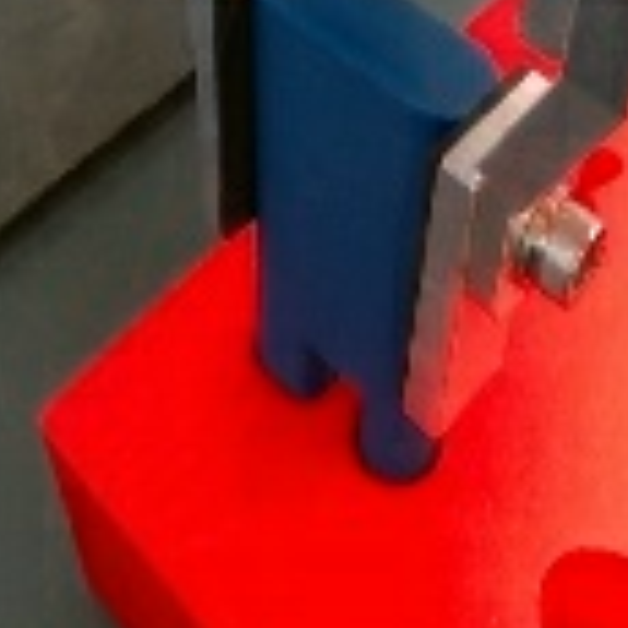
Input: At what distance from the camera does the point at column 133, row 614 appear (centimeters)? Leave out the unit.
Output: 17.8
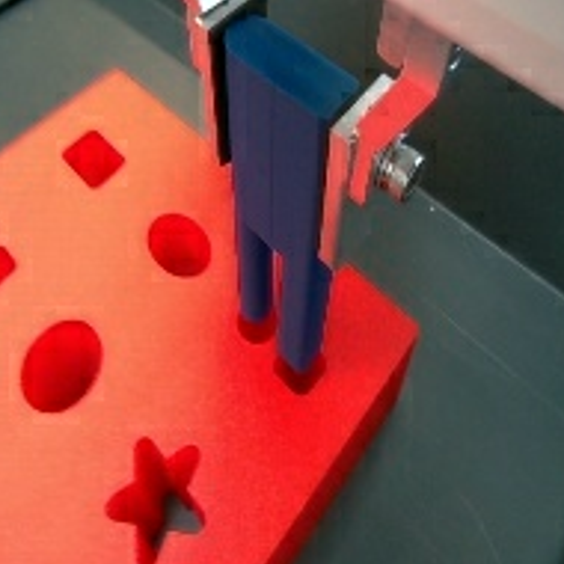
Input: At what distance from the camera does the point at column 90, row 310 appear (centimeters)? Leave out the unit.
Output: 21.2
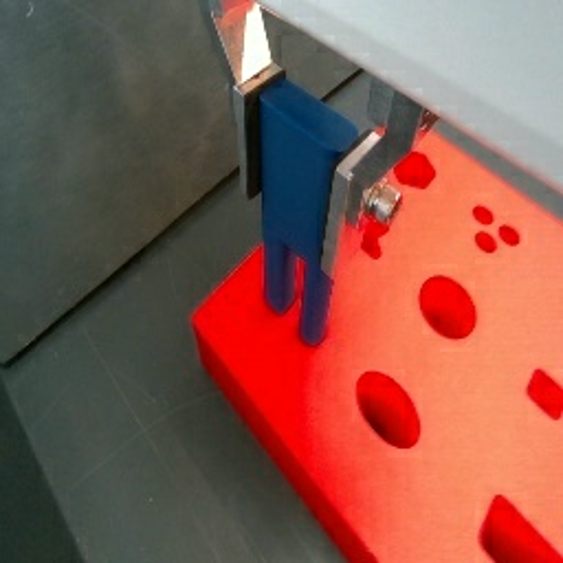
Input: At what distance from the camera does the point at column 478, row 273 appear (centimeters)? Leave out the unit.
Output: 22.6
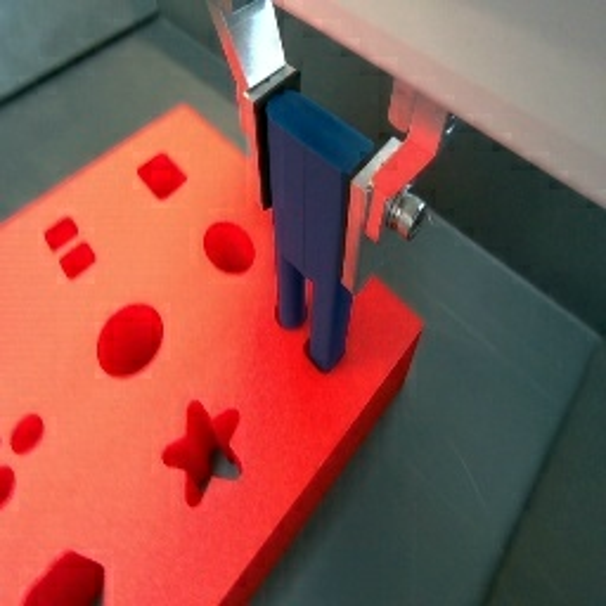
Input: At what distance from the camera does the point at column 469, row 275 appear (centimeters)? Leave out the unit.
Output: 27.3
